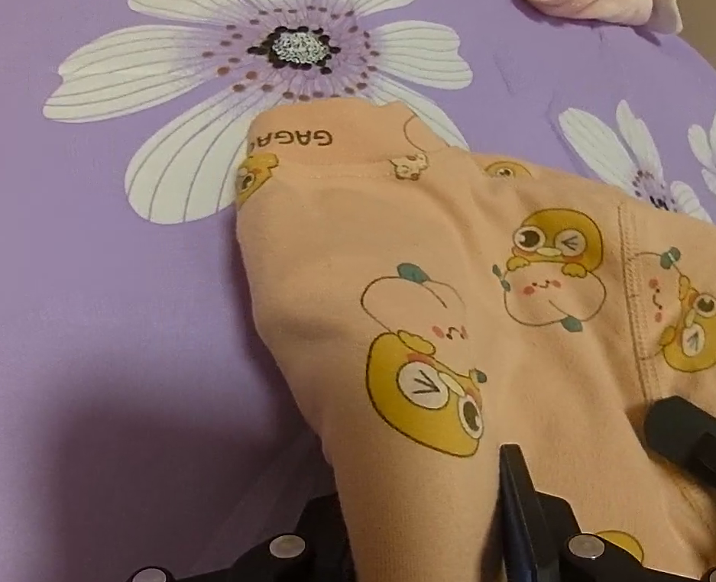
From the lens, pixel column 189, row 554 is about 4.1 inches away.
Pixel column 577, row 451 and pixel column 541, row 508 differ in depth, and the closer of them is pixel column 541, row 508.
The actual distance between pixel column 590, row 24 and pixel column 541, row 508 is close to 18.4 inches.
